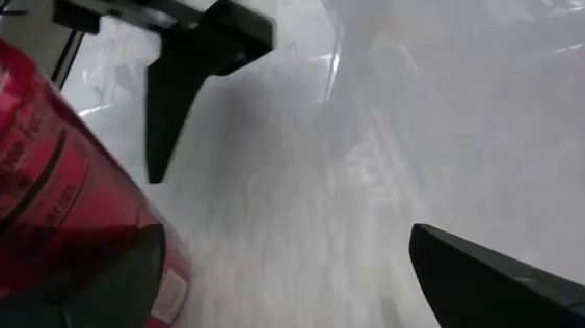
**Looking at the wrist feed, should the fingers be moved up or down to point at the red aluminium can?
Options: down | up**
up

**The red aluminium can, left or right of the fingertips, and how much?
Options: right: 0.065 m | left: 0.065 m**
left: 0.065 m

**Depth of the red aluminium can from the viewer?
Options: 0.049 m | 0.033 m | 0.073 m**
0.073 m

